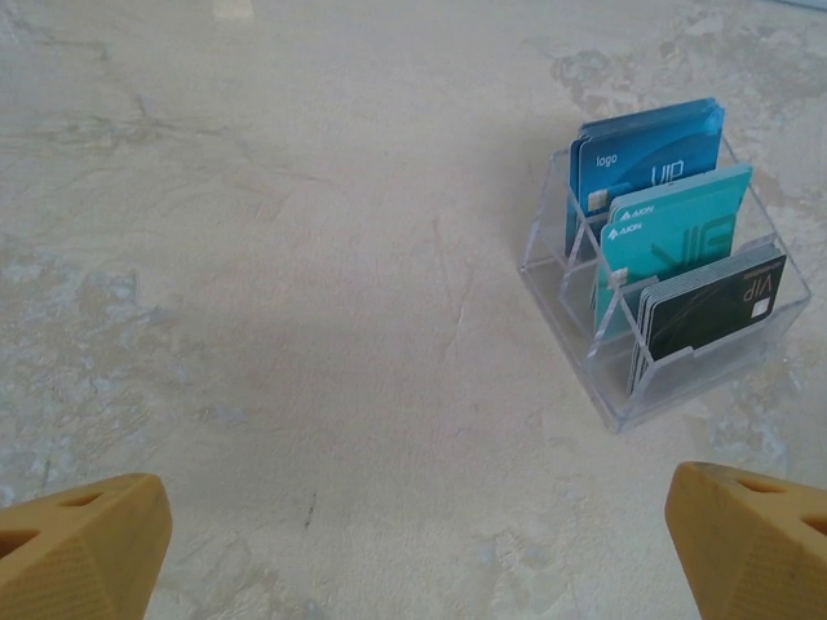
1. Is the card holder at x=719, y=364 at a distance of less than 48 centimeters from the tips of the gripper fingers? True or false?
True
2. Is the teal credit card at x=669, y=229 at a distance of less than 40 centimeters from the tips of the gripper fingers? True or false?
True
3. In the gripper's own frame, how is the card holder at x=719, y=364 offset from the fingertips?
Right by 15.1 centimeters; down by 6.2 centimeters; forward by 14.0 centimeters
